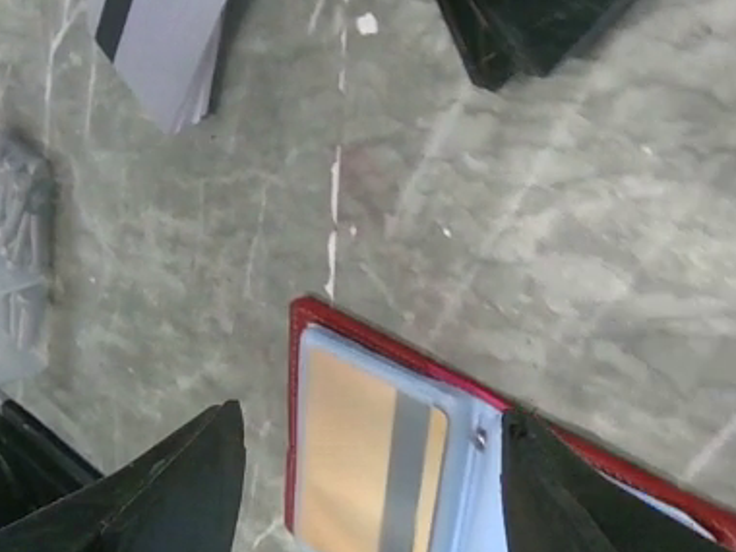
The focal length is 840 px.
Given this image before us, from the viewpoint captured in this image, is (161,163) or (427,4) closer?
(427,4)

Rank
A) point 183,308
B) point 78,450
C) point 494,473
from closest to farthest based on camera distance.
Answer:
point 494,473, point 183,308, point 78,450

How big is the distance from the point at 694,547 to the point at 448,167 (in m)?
0.158

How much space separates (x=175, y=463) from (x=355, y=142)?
15.5cm

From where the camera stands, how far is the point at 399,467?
262 millimetres

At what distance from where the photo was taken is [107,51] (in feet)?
0.990

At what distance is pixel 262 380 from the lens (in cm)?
31.8

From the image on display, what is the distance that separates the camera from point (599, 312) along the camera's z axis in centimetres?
20.9

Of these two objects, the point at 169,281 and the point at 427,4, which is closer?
the point at 427,4

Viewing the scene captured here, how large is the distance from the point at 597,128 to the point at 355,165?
0.080m

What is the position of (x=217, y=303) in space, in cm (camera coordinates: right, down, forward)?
(-5.7, 1.1, 32.2)

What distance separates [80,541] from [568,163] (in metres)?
0.151

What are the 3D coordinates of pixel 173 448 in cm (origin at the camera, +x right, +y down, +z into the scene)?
(-2.7, 2.4, 11.8)

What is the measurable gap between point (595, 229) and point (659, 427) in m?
0.052

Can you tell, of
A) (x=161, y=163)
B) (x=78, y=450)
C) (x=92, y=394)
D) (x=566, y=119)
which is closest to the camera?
(x=566, y=119)

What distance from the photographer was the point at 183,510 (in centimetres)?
10.7

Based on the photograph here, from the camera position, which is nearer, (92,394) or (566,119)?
(566,119)

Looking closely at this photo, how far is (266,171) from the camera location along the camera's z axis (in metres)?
0.280

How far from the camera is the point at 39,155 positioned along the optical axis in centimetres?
38.3

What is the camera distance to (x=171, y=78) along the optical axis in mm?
282

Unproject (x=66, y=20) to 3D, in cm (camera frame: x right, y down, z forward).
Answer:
(-11.7, -9.9, 33.7)

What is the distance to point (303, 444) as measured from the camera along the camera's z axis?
29.1 cm

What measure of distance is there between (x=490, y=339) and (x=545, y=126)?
0.063 meters
